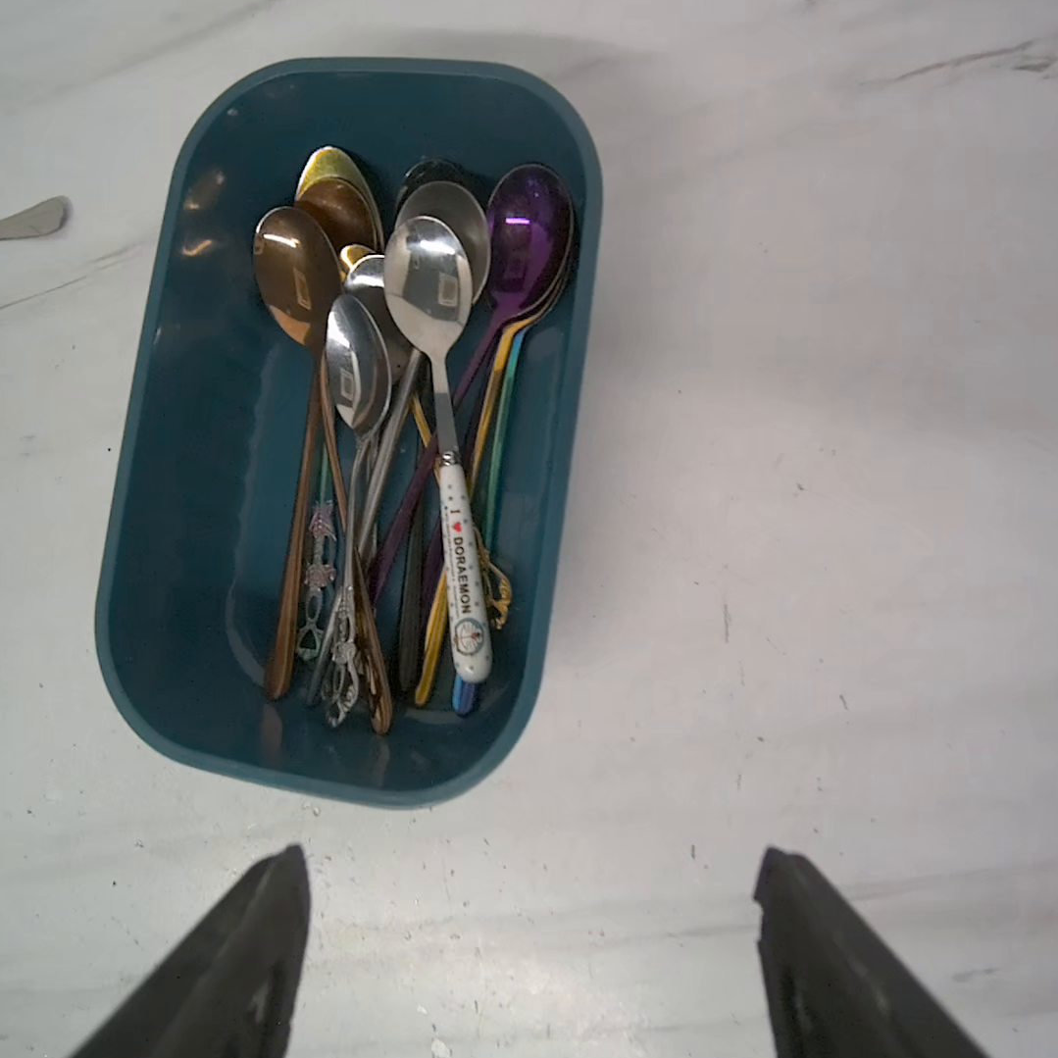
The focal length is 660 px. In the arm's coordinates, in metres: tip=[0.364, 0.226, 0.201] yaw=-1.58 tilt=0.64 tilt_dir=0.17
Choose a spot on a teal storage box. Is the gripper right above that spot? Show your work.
Teal storage box: pixel (195, 497)
Going straight down, the gripper lands at: (588, 725)
Offset right in the image ~ -0.159 m
Offset up in the image ~ 0.085 m
Image right, in the arm's axes = (cos(yaw), sin(yaw)) = (cos(-1.58), sin(-1.58)) = (-0.009, -1.000)
Image up, in the arm's axes = (-sin(yaw), cos(yaw)) = (1.000, -0.009)
Move = offset right * image right + offset up * image up = -0.159 * (-0.009, -1.000) + 0.085 * (1.000, -0.009) = (0.086, 0.158) m
Target = tip + move = (0.364, 0.226) + (0.086, 0.158) = (0.450, 0.384) m
Length of the move = sqrt(0.086**2 + 0.158**2) = 0.180 m
Lined up (within 0.02 m)? 0.180 >= 0.02, so no
